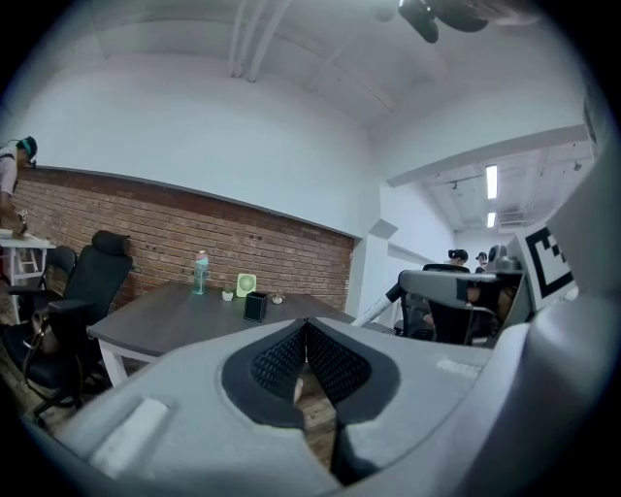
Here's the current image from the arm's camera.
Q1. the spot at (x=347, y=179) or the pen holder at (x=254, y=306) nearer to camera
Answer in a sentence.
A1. Out of the spot at (x=347, y=179) and the pen holder at (x=254, y=306), closest to the camera is the pen holder at (x=254, y=306).

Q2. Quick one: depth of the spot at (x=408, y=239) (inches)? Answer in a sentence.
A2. Looking through the camera, the spot at (x=408, y=239) is about 84.2 in away.

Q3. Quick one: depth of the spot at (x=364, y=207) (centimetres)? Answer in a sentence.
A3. The camera sees the spot at (x=364, y=207) at a depth of 162.7 cm.

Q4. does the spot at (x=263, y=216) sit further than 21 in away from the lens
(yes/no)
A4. Yes

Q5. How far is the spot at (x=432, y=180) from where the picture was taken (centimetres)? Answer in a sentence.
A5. The distance between the lens and the spot at (x=432, y=180) is 251.2 cm.

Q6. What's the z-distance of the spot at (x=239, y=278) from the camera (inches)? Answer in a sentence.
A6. The z-distance from the camera to the spot at (x=239, y=278) is 38.0 in.

